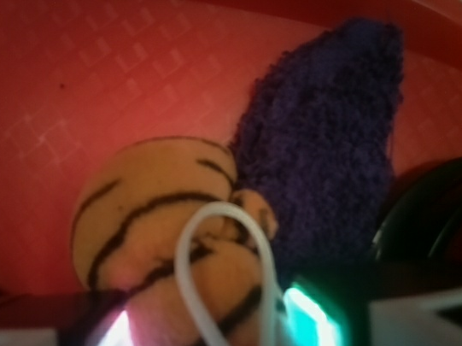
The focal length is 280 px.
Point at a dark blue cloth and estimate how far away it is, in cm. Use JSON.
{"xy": [316, 126], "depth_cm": 6.9}
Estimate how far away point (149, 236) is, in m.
0.062
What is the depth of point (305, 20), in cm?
8.5
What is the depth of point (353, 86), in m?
0.068
